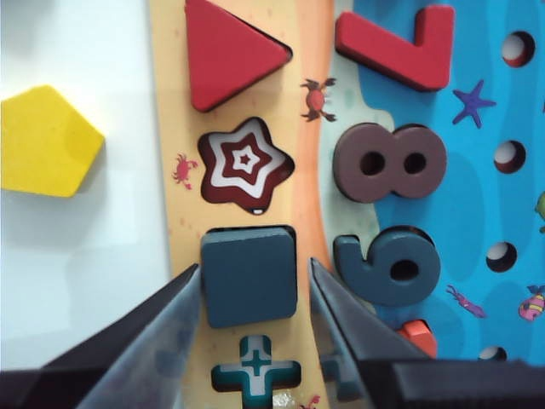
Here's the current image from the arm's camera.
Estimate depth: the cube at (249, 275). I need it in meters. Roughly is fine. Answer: 0.12 m
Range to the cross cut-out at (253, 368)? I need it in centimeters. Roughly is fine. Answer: 15 cm
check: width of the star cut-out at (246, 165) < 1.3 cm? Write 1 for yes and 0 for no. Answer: 0
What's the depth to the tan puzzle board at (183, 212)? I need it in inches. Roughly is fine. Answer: 6 in
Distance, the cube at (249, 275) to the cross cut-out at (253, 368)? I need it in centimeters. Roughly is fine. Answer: 5 cm
